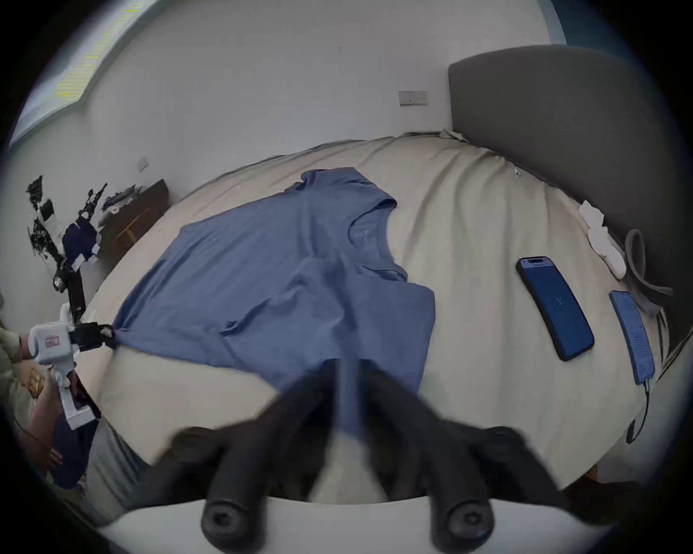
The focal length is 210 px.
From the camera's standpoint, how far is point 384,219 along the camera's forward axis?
0.345 meters

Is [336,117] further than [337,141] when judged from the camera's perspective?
No

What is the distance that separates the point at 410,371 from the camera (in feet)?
0.523

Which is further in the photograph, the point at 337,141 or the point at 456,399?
the point at 337,141

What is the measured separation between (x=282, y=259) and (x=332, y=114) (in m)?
1.176

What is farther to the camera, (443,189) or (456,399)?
(443,189)

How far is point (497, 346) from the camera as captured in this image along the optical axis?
16.2cm

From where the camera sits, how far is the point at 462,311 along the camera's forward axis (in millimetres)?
198

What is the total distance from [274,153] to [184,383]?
140.6 centimetres

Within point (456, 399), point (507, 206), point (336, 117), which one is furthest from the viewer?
point (336, 117)

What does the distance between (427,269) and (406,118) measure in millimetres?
1244

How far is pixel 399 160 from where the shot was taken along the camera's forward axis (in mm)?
609

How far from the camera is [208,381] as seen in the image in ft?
0.597

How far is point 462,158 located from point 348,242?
0.597 metres

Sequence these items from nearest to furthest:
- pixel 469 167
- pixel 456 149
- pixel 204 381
pixel 204 381
pixel 469 167
pixel 456 149

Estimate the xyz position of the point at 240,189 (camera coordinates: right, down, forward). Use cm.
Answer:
(-43.8, -36.4, 72.8)

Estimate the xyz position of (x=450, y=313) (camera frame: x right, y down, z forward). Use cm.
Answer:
(11.2, 3.9, 20.1)

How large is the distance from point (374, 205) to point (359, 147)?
2.310 ft

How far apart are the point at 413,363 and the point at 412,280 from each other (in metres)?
0.108

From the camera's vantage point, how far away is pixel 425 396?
15.0 centimetres

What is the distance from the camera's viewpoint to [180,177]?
1.184m

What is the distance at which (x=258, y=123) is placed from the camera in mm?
1001

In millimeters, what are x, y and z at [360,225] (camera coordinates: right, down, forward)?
(23, -90, 344)
